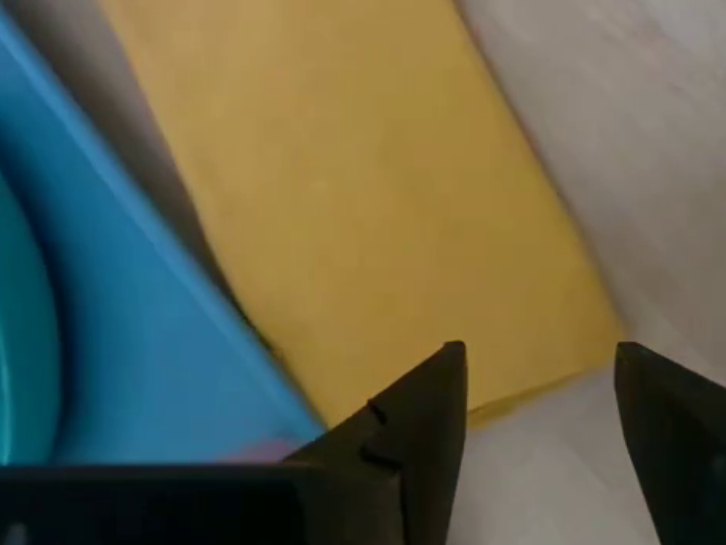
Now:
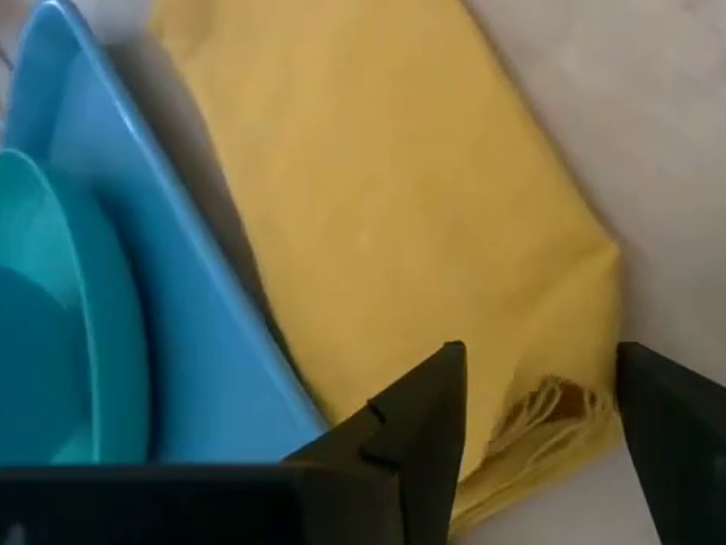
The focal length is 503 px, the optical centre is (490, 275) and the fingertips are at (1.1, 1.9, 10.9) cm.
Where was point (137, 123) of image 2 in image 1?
[33, 61]
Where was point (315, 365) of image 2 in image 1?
[267, 313]
